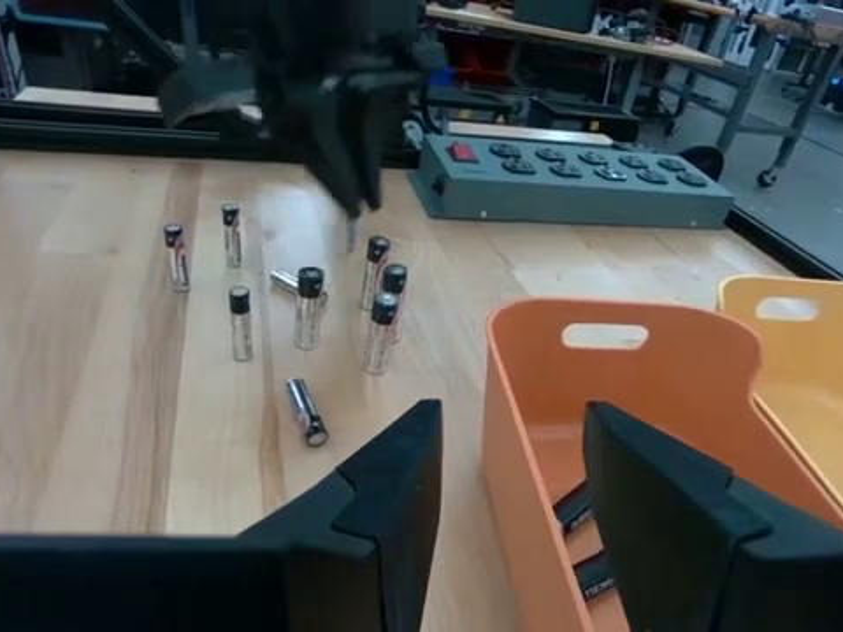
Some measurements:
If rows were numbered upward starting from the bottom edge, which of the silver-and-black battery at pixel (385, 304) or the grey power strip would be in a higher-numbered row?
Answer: the grey power strip
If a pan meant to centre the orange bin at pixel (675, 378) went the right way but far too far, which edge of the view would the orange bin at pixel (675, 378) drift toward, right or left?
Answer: left
